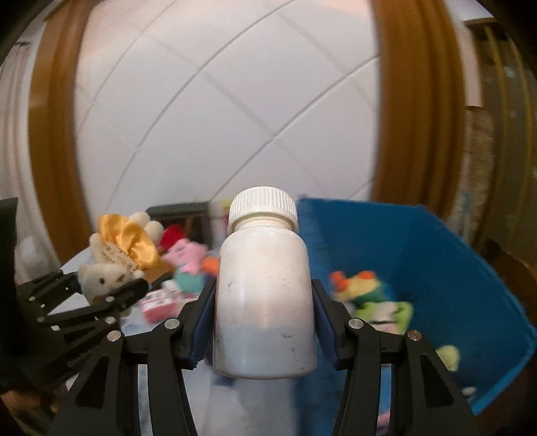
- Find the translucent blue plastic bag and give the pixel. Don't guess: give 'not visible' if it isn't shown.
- not visible
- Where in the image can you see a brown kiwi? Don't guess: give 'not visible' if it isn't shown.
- not visible
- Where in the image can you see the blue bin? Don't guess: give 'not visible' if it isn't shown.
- (x=436, y=255)
